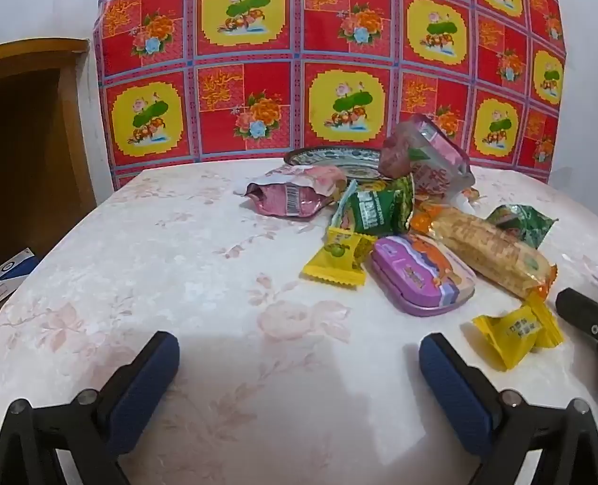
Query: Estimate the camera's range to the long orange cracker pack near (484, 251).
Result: I'd say 0.146 m.
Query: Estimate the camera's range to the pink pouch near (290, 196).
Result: I'd say 0.215 m.
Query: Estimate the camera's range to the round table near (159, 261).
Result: I'd say 0.170 m.
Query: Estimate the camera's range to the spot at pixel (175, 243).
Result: I'd say 0.189 m.
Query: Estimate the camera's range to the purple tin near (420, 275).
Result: I'd say 0.134 m.
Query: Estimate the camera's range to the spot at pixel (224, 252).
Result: I'd say 0.181 m.
